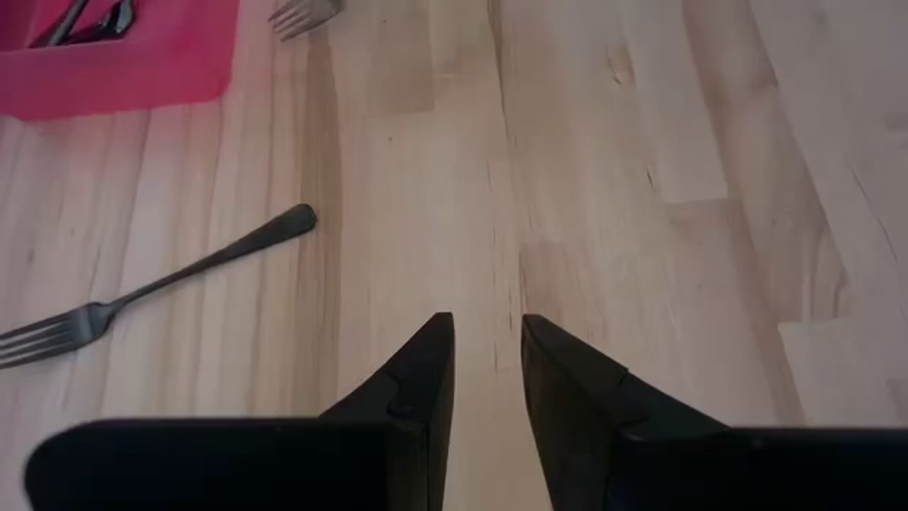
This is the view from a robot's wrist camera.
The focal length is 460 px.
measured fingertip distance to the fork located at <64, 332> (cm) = 31
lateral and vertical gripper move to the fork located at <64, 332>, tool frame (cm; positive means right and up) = [-25, -8]
